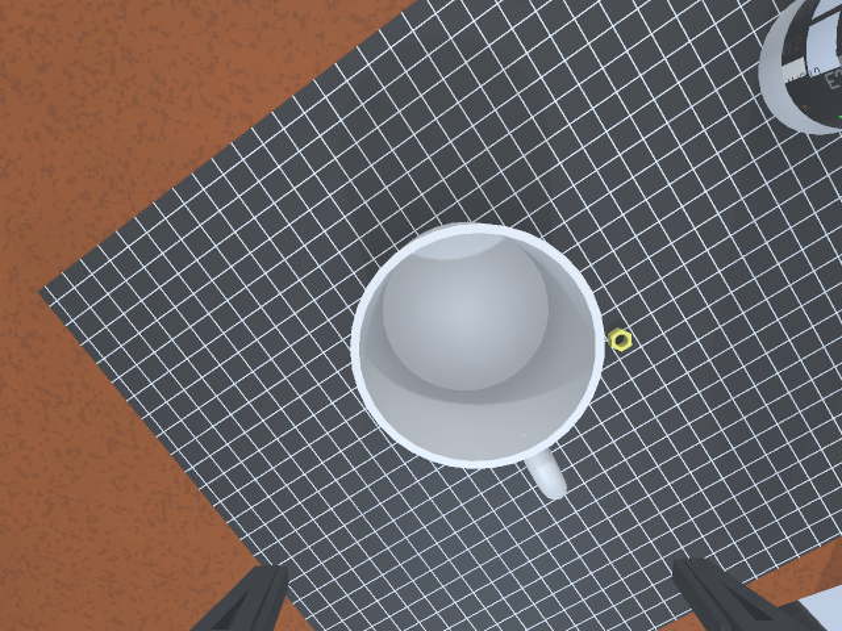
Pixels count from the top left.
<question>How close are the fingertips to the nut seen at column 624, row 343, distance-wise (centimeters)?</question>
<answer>The fingertips are 17.1 centimeters from the nut seen at column 624, row 343.</answer>
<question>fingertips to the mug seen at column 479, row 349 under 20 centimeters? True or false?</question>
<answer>true</answer>
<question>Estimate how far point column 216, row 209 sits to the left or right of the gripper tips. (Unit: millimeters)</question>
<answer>111 millimeters left, approximately.</answer>
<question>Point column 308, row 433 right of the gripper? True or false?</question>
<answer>false</answer>
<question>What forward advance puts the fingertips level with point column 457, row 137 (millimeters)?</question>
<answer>About 153 millimeters.</answer>
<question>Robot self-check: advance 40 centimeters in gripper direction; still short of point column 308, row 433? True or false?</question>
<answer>false</answer>
